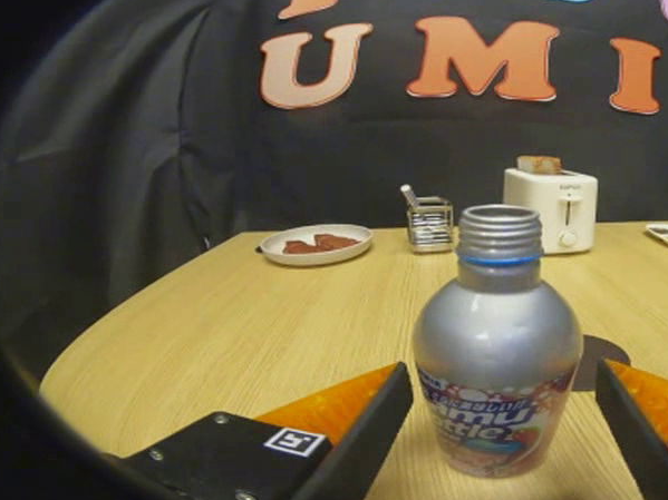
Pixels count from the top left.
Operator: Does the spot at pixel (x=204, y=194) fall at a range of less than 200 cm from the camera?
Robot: yes
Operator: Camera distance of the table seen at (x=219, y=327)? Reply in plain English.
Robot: Depth: 39.5 cm.
